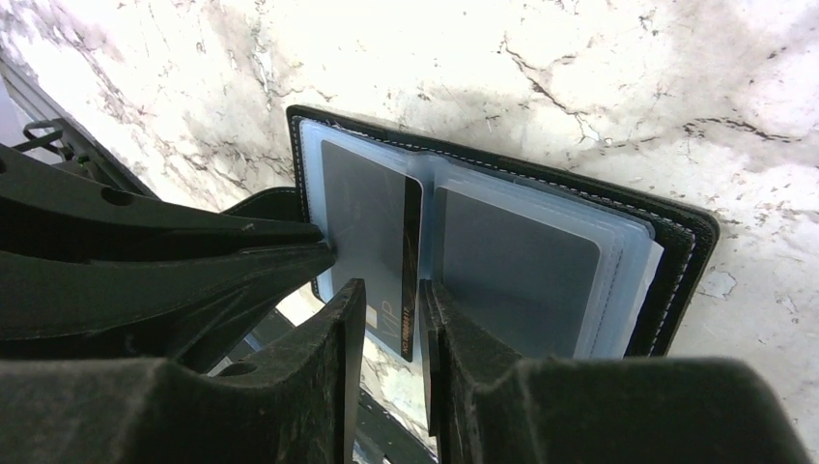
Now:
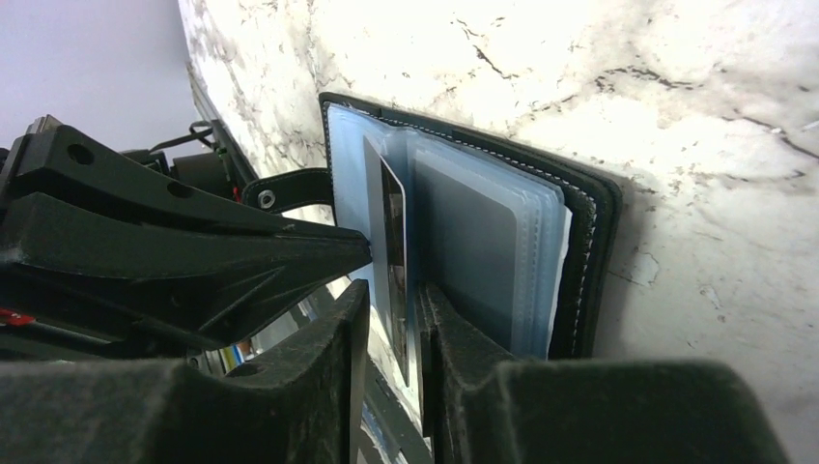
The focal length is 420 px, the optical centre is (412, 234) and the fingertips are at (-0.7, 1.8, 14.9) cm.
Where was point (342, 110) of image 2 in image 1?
[324, 128]
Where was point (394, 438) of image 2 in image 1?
[377, 447]
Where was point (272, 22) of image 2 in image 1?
[184, 14]
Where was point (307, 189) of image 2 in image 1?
[272, 210]
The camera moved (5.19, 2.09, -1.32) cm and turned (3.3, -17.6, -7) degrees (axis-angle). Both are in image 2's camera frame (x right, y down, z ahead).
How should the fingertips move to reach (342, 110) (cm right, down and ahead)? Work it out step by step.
Match in image 1: (324, 128)
Lens distortion: small
With the camera's turn undone = (324, 128) rotated by (-3.3, 17.6, 7) degrees = (466, 153)
Parallax in x = 466 − 342 = 124 px
Pixels from centre = 466 − 412 = 54 px
Depth = (focal length × move right − pixels from centre × move ahead) ÷ parallax = (420 × 5.19 − 54 × (-1.32)) ÷ 124 = (2179.8 − (-71.28)) ÷ 124 = 2251.08 ÷ 124 = 18.2 cm
Right of the camera = (x − centre x) × depth ÷ focal length = (342 − 412) × 18.2 ÷ 420 = -3.0 cm
Down from the camera = (y − centre y) × depth ÷ focal length = (110 − 234) × 18.2 ÷ 420 = -5.4 cm
Offset = (right, down, depth) − fingertips = (-3.0, -5.4, 18.2) − (-0.7, 1.8, 14.9) = (-2.3, -7.2, 3.3) cm
Between the fingers? no
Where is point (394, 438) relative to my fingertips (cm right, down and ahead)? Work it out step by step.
Match in image 1: (377, 447)
Lens distortion: small
With the camera's turn undone = (377, 447) rotated by (-3.3, 17.6, 7) degrees = (479, 483)
Parallax in x = 479 − 394 = 85 px
Pixels from centre = 479 − 412 = 67 px
Depth = (focal length × move right − pixels from centre × move ahead) ÷ parallax = (420 × 5.19 − 67 × (-1.32)) ÷ 85 = (2179.8 − (-88.44)) ÷ 85 = 2268.24 ÷ 85 = 26.7 cm
Right of the camera = (x − centre x) × depth ÷ focal length = (394 − 412) × 26.7 ÷ 420 = -1.1 cm
Down from the camera = (y − centre y) × depth ÷ focal length = (438 − 234) × 26.7 ÷ 420 = 13.0 cm
Offset = (right, down, depth) − fingertips = (-1.1, 13.0, 26.7) − (-0.7, 1.8, 14.9) = (-0.4, 11.2, 11.8) cm
Between the fingers? no
